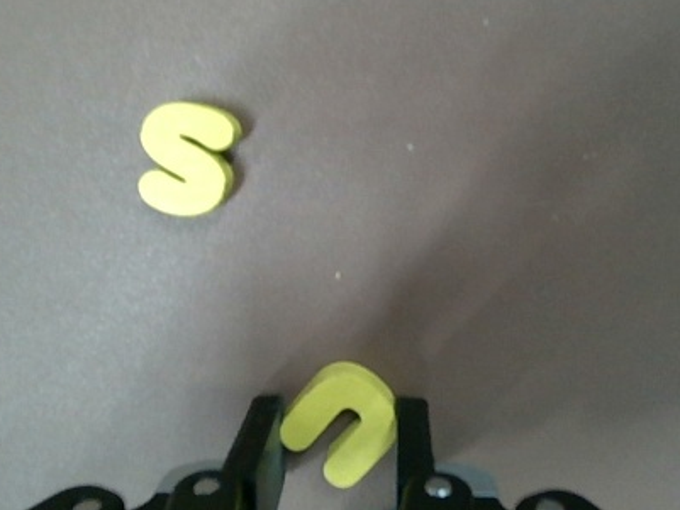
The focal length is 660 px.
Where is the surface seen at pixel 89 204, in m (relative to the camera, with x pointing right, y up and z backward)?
(-0.059, 0.012, -0.158)

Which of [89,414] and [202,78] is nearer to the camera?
[202,78]

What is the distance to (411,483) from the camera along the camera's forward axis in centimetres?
12.2

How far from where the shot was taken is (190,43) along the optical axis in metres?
0.148

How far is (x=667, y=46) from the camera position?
0.138 meters

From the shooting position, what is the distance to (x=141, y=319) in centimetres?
16.3

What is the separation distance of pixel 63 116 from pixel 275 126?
0.163 ft

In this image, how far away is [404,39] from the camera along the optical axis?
14.3 centimetres

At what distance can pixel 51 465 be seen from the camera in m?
0.174

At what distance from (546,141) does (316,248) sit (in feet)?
0.192

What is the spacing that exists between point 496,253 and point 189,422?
0.086m

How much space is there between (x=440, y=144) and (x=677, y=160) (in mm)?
55

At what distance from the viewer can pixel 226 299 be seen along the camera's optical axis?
0.160 metres

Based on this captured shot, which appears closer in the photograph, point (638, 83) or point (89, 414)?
point (638, 83)

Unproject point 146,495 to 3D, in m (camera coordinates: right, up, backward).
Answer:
(-0.048, -0.060, -0.173)

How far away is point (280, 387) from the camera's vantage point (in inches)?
6.43

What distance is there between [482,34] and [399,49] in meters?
0.019

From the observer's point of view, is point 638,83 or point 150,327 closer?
point 638,83

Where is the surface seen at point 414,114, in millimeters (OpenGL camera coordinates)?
(17, 32, -147)

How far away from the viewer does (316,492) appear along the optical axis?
16.8 cm

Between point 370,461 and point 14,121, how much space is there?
4.50 inches
